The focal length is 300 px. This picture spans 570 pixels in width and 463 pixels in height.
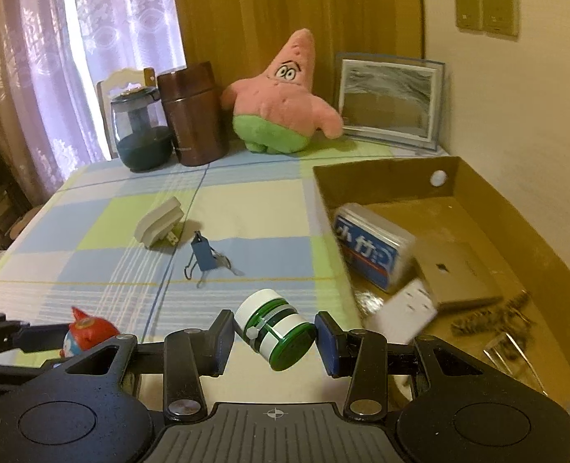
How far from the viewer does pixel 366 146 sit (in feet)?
1.835

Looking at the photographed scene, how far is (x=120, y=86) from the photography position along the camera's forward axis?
1.101 metres

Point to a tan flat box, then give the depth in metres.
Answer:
(455, 276), 0.263 metres

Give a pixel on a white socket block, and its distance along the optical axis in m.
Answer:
(408, 309), 0.243 m

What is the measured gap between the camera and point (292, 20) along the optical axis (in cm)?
50.5

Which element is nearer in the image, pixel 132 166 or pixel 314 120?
pixel 314 120

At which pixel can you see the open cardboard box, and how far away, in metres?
(461,173), 0.372 metres

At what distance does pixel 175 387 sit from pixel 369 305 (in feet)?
0.782

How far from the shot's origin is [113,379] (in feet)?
0.194

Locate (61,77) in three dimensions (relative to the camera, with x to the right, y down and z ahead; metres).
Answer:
(-1.178, -0.842, 1.176)

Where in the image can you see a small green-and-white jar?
(276, 330)

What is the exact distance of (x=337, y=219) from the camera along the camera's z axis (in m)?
0.300

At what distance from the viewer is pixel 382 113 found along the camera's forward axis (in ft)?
1.779

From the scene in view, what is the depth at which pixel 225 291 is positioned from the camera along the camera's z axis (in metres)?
0.312

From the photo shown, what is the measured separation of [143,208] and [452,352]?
48.7 centimetres

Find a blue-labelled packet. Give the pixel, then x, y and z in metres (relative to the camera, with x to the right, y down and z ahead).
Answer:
[373,245], at (0.080, 0.013, 0.272)

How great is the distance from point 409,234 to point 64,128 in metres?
1.834

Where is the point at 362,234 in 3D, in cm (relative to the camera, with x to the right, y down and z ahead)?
(7.1, 0.2, 28.0)

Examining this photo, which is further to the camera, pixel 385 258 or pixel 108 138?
pixel 108 138

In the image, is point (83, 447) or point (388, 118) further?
point (388, 118)

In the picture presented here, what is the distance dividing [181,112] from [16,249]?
1.333 feet

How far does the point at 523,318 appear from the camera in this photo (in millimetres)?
208
